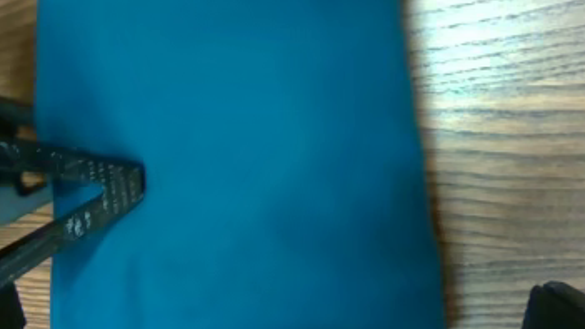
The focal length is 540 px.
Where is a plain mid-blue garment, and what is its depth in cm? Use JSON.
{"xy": [249, 304], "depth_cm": 21.9}
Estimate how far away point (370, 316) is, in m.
0.22
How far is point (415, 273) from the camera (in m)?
0.22
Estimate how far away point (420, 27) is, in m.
0.24
